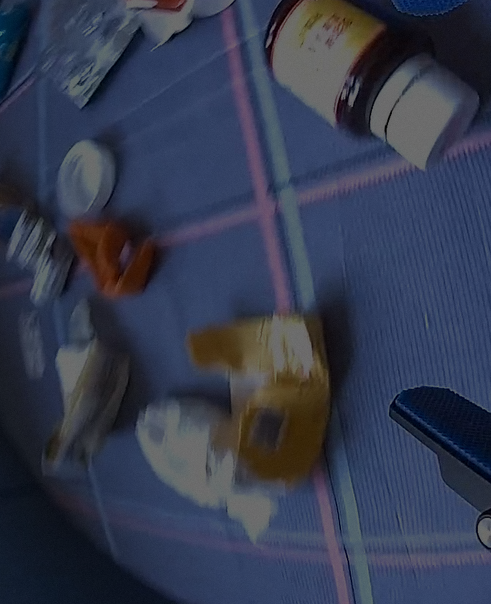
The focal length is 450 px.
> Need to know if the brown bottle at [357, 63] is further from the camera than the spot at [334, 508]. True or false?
false
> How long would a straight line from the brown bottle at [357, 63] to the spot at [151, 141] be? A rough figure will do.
13 centimetres
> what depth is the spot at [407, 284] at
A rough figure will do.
16 centimetres
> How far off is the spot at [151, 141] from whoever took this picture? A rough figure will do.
22 centimetres
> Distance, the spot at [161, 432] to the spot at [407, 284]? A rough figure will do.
13 centimetres
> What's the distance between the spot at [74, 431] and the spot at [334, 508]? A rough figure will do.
13 centimetres
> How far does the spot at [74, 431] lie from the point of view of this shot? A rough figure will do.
22 centimetres
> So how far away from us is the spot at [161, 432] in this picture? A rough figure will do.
20 centimetres
